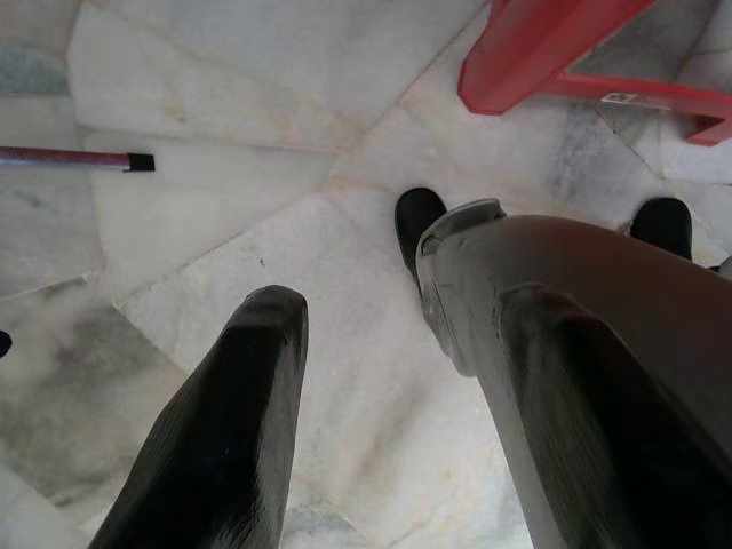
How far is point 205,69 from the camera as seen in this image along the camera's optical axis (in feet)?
1.948

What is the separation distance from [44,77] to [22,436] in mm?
514

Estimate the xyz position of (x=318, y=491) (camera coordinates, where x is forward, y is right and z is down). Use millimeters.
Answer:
(683, -75, 317)

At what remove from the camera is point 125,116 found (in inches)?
23.88

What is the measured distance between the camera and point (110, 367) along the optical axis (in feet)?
2.179

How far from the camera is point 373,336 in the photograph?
0.644 metres

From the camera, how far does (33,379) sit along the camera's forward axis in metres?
0.672

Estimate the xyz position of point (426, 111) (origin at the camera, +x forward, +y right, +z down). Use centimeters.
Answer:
(59.5, 7.2, -21.1)

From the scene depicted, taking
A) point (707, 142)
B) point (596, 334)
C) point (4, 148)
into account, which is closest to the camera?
point (596, 334)

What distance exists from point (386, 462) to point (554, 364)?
0.648 metres

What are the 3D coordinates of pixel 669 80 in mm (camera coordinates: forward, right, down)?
(579, 377, -246)

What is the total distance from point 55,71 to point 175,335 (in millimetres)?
380

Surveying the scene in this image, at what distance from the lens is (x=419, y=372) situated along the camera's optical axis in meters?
0.648

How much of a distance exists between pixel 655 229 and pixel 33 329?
85.8 centimetres

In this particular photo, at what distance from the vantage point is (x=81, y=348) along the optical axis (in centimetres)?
66.1

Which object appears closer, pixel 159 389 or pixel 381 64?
pixel 381 64

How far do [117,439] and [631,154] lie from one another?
2.693 ft

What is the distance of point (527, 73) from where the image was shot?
0.443 metres

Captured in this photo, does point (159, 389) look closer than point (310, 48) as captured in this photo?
No

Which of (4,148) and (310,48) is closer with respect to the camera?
(4,148)

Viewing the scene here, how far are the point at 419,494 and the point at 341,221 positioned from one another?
412 millimetres

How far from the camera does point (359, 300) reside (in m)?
0.637

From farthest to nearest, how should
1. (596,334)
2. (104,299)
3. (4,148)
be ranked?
(104,299) > (4,148) > (596,334)
